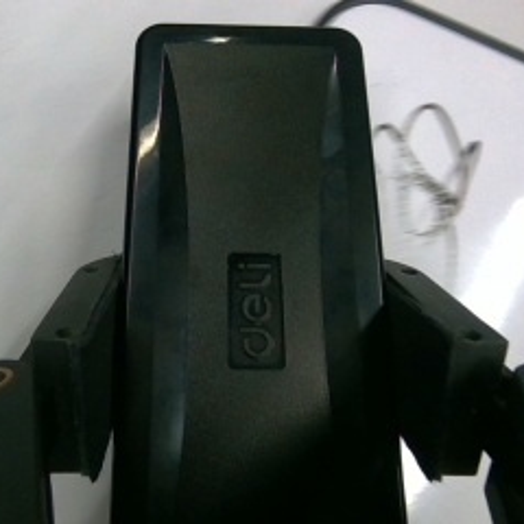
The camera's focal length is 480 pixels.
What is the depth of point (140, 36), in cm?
9.1
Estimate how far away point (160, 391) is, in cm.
7.4
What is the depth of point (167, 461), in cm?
7.1
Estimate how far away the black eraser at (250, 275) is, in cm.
8.1
